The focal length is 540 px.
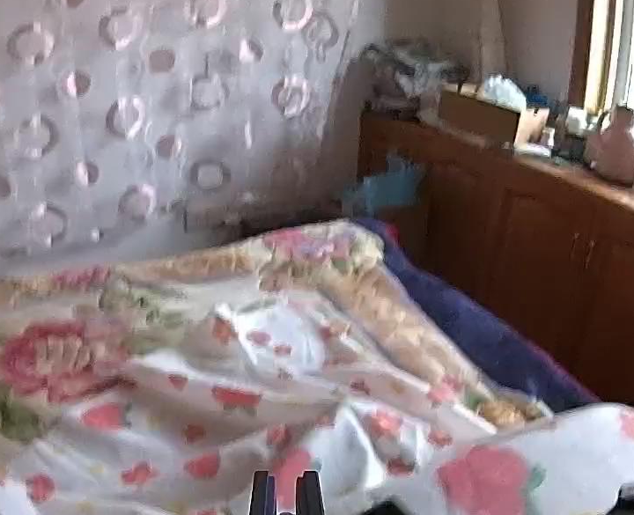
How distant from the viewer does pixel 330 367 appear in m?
0.889

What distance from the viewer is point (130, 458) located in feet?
2.189

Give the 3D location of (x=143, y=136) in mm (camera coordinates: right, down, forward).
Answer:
(-603, -446, 1824)

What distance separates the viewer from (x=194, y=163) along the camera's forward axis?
1.957 meters

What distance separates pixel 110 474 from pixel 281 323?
0.474 meters

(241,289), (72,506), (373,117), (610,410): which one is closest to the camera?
(610,410)

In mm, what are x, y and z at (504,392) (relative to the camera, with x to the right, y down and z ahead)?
(331, 226, 891)

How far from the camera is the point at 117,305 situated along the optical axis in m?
1.065

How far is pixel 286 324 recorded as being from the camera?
1.038 metres

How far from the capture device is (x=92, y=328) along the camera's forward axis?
982mm

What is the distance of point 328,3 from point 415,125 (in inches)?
23.00

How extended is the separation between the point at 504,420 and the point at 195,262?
2.561ft

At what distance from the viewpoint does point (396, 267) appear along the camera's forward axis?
1283 millimetres

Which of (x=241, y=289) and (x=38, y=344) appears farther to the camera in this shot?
(x=241, y=289)

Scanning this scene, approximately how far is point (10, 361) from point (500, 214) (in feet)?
4.690

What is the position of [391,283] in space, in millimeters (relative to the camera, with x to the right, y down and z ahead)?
(164, 55, 1194)

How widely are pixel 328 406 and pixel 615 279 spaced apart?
40.66 inches

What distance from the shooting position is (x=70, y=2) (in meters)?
1.518

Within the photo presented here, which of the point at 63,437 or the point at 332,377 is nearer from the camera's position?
the point at 63,437

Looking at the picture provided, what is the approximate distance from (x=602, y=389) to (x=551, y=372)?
0.601m

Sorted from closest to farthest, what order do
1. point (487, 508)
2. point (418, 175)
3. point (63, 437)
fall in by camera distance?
point (487, 508)
point (63, 437)
point (418, 175)

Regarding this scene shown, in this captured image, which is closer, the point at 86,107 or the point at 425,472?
the point at 425,472

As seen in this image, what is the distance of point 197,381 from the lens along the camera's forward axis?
769 millimetres
